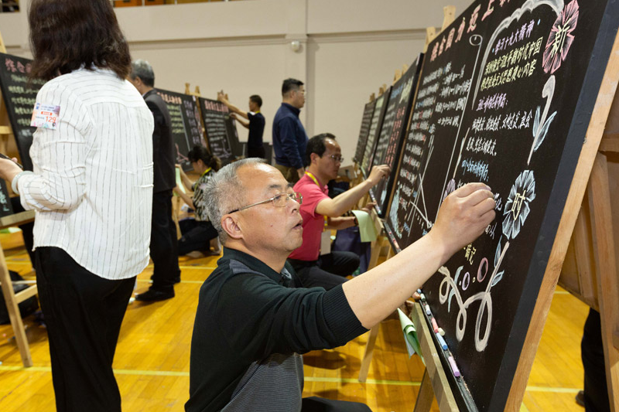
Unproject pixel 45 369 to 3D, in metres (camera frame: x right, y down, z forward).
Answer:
(-1.59, 0.98, 2.68)

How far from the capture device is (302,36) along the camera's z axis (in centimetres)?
920

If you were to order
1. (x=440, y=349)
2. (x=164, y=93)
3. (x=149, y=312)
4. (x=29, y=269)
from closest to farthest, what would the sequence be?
1. (x=440, y=349)
2. (x=149, y=312)
3. (x=29, y=269)
4. (x=164, y=93)

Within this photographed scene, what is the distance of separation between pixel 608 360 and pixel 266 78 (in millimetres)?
9453

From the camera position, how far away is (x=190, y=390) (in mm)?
1238

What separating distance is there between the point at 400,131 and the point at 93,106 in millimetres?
1716

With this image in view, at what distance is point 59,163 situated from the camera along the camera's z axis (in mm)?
1438

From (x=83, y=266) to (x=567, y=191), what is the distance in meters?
1.46

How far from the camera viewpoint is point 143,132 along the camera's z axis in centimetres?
169

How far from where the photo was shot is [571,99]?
771 millimetres

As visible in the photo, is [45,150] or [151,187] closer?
[45,150]

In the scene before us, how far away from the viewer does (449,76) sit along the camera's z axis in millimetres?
1775

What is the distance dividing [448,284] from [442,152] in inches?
22.4

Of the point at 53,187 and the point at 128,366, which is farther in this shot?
the point at 128,366

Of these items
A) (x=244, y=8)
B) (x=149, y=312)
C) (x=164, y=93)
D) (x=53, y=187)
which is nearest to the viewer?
(x=53, y=187)

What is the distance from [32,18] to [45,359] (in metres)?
2.19

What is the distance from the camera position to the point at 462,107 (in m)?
1.47

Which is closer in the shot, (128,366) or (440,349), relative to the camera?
(440,349)

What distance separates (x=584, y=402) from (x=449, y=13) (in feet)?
6.28

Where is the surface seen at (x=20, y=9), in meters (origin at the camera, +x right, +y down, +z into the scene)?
(-6.35, -4.31, 9.94)

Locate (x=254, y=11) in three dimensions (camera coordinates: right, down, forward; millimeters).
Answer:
(-1121, -4006, 9277)

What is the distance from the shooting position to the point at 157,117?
135 inches

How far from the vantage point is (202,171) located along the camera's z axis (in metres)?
4.85
